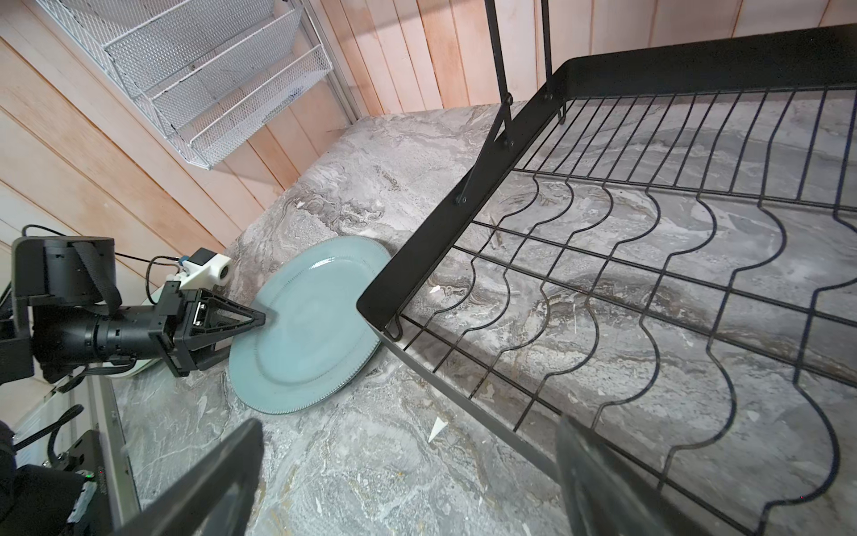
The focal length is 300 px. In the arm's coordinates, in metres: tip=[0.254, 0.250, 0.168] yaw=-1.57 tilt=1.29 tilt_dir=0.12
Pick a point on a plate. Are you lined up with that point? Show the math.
Plate: pixel (296, 358)
Where the gripper would land if lowered vertically: (496, 513)
Offset right in the image ~ -0.196 m
Offset up in the image ~ 0.143 m
Image right, in the arm's axes = (cos(yaw), sin(yaw)) = (cos(-1.57), sin(-1.57)) = (0.001, -1.000)
Image up, in the arm's axes = (-sin(yaw), cos(yaw)) = (1.000, 0.001)
Move = offset right * image right + offset up * image up = -0.196 * (0.001, -1.000) + 0.143 * (1.000, 0.001) = (0.143, 0.196) m
New position = tip + move = (0.254, 0.250) + (0.143, 0.196) = (0.397, 0.446) m
Length of the move = sqrt(0.143**2 + 0.196**2) = 0.243 m
Lined up (within 0.02 m)? 0.243 >= 0.02, so no
